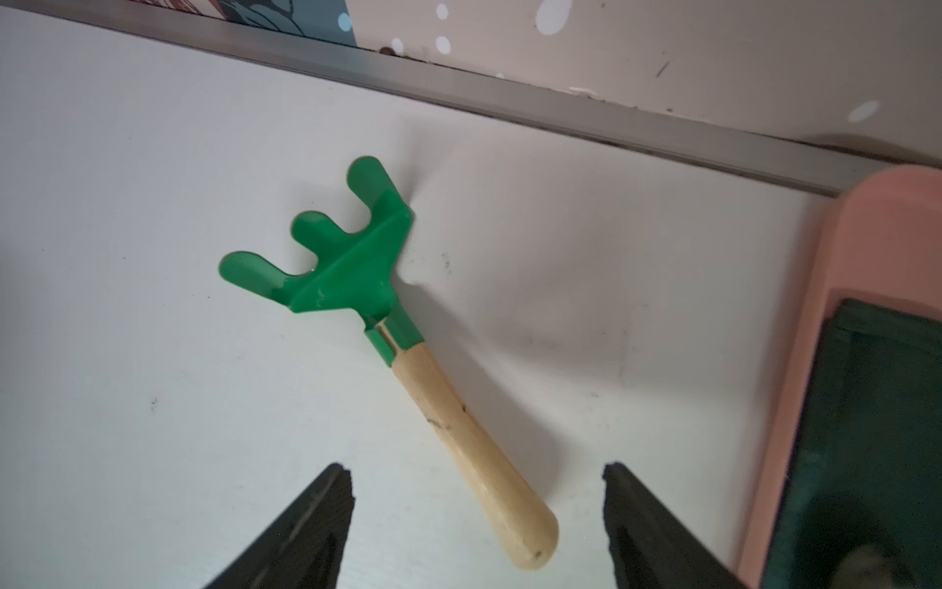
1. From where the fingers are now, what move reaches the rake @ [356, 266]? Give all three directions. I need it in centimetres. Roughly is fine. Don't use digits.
Left five centimetres / up three centimetres / forward seven centimetres
